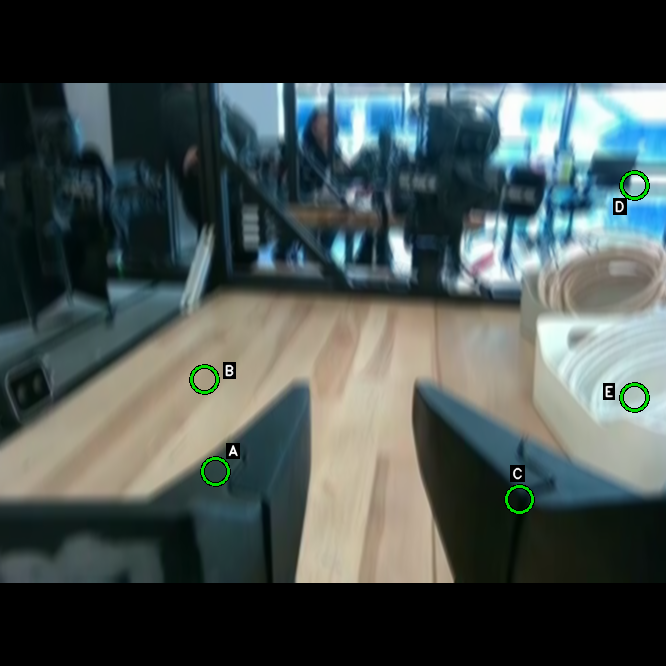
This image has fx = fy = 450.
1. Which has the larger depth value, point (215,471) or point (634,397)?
point (634,397)
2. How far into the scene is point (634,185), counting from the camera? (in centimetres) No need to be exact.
375 cm
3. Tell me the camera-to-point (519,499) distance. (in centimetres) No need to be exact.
6 cm
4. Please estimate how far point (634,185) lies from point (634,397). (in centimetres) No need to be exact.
424 cm
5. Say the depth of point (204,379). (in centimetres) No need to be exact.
50 cm
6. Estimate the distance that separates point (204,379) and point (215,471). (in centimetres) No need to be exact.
45 cm
